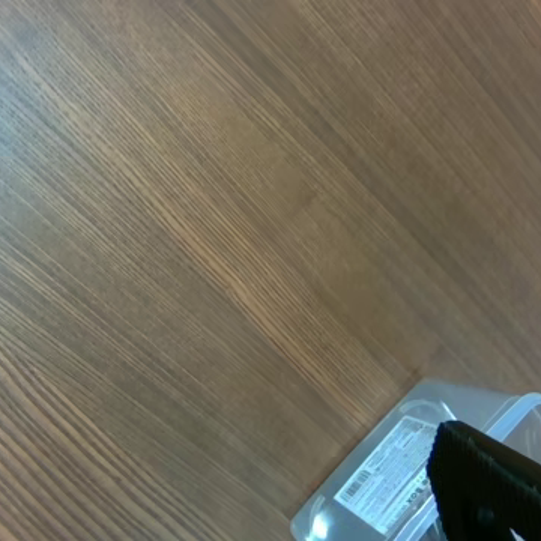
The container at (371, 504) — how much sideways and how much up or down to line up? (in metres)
Shift 0.11m right and 0.20m down.

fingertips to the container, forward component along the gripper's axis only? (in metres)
Roughly 0.14m.

